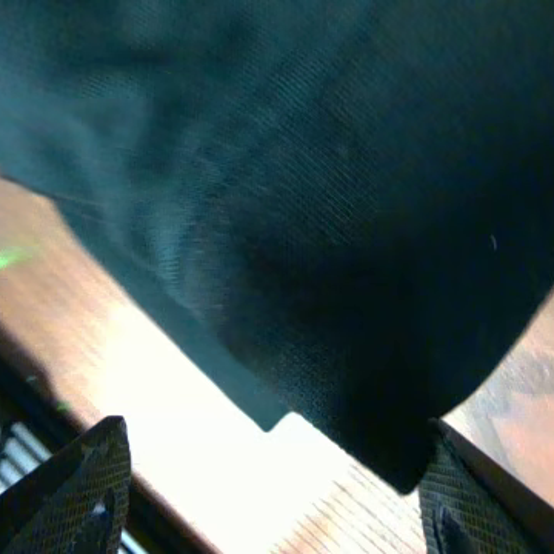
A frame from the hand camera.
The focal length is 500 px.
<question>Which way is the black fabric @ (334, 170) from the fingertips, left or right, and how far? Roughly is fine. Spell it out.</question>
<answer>Fifteen millimetres to the right.</answer>
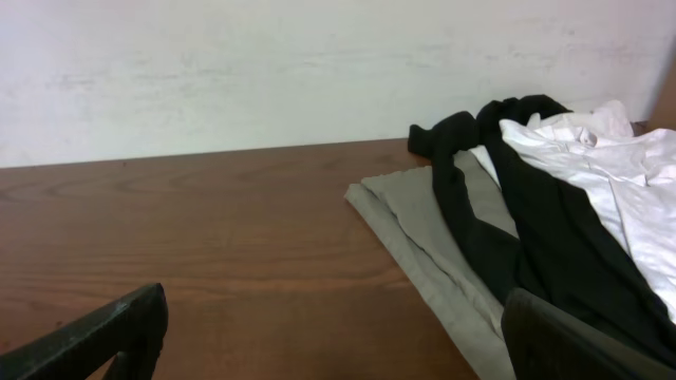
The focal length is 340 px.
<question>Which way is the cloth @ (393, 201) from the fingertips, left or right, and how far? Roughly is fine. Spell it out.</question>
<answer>Sixty-eight millimetres to the right.</answer>
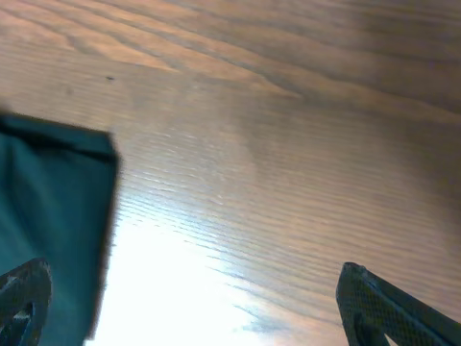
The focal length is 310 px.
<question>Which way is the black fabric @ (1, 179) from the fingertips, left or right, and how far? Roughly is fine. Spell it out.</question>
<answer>One hundred seventy-two millimetres to the left.</answer>
